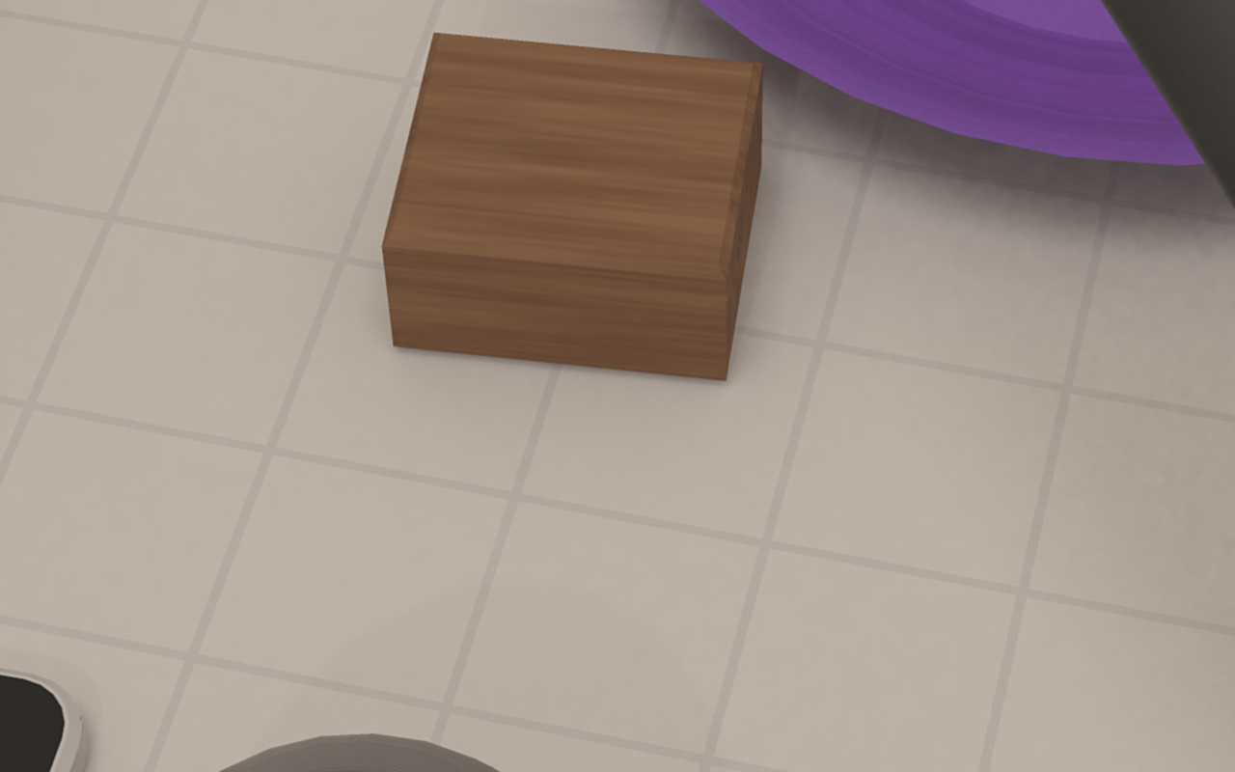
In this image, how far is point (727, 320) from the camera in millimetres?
519

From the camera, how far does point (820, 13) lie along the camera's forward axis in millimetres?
551

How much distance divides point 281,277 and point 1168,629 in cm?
14.0

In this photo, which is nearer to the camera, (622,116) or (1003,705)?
(1003,705)

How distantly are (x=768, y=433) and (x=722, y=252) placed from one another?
0.029 meters

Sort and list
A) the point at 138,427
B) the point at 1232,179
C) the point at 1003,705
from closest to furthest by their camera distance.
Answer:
1. the point at 1232,179
2. the point at 1003,705
3. the point at 138,427

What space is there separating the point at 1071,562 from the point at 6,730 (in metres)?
0.146

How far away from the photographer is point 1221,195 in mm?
548

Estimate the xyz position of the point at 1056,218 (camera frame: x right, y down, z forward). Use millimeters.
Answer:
(65, -25, 546)

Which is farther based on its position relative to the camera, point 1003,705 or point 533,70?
point 533,70

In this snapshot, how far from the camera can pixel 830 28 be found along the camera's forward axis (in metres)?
0.548

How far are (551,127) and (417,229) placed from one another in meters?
0.026

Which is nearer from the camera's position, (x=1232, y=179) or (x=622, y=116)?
(x=1232, y=179)

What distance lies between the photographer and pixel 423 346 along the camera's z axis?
20.92 inches

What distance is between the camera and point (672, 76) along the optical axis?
0.531 meters

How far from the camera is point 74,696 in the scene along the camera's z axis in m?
0.499

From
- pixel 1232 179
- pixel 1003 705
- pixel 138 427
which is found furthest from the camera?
pixel 138 427

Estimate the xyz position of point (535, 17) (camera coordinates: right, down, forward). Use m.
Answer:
(-0.013, -0.057, 0.573)

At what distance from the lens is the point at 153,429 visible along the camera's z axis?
52.6cm

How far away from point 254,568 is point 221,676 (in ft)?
0.059

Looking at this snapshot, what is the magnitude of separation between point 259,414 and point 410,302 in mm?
27

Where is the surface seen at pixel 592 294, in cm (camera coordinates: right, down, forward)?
(-0.3, -1.3, 51.6)

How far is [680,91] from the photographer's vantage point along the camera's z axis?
52.9cm
